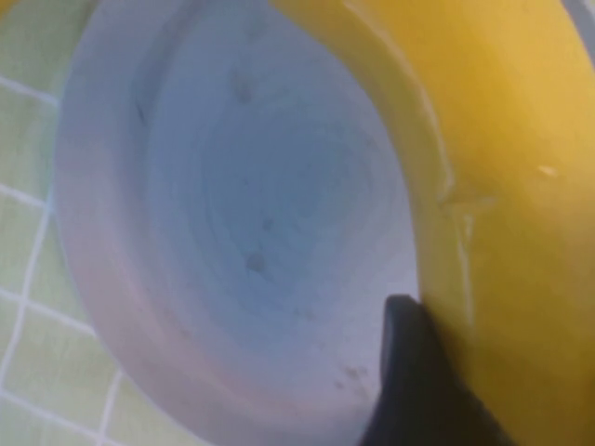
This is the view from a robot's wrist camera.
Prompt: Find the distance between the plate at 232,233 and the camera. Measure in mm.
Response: 205 millimeters.

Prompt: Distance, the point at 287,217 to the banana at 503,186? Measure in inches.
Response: 4 inches.

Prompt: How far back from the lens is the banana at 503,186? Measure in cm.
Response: 10 centimeters.

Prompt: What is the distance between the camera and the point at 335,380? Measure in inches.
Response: 8 inches.

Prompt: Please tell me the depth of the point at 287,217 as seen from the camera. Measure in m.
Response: 0.20 meters.

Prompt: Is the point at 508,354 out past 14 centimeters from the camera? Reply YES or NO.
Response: NO.

